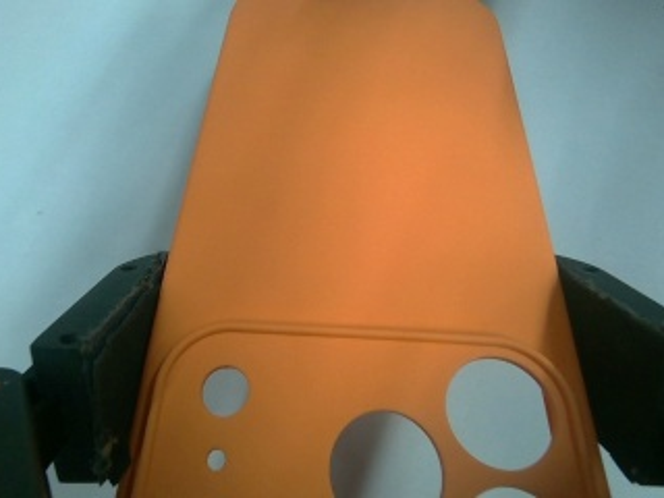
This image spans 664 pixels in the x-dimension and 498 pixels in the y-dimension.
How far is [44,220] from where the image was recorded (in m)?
0.154

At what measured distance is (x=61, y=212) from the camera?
15.6 centimetres

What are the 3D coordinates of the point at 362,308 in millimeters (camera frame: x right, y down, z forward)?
(5, 10, 74)

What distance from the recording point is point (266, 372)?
0.068 m

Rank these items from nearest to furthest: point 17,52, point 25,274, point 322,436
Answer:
point 322,436, point 25,274, point 17,52

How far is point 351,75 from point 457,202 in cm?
3.8

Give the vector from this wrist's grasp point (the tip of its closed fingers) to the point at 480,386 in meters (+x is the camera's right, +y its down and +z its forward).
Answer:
(0.044, 0.038, 0.036)

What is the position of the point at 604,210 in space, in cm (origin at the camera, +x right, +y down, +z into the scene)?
(10.4, -1.5, 17.6)

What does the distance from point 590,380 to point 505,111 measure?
55 millimetres

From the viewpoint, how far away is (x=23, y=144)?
163 mm

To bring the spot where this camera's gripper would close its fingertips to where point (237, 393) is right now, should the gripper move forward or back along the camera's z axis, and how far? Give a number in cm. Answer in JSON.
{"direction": "forward", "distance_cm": 2.2}

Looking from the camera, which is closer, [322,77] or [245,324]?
[245,324]

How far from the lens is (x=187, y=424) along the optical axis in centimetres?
6.4

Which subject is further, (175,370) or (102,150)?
(102,150)

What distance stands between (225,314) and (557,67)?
19.1 centimetres

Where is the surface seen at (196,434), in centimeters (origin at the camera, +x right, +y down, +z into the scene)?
(-1.9, 2.7, 6.3)

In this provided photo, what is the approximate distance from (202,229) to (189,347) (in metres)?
0.022

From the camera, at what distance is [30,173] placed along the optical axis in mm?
160

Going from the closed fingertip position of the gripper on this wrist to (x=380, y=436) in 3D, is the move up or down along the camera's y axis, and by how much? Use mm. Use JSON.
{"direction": "down", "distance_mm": 51}

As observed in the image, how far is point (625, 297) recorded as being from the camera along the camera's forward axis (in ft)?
0.235

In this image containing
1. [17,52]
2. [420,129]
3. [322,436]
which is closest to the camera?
[322,436]

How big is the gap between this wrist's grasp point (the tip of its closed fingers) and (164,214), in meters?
0.081

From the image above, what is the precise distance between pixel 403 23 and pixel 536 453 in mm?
133

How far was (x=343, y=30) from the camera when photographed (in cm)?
10.7

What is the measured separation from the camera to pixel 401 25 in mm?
108

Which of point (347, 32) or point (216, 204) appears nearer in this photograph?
point (216, 204)

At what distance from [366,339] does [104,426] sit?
0.130 feet
